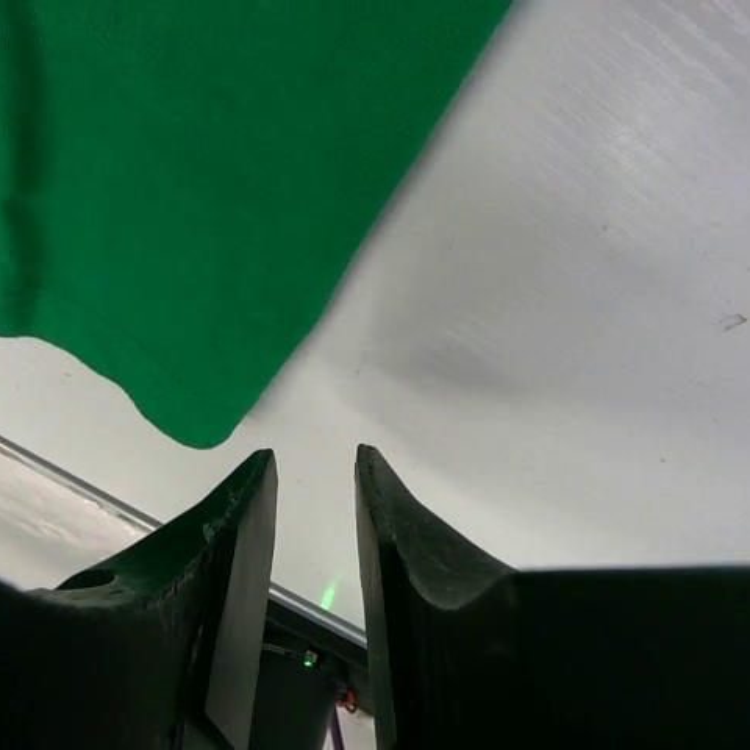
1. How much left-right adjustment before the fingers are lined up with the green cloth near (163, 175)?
Left by 34 millimetres
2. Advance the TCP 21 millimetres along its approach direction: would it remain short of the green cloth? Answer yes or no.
Yes
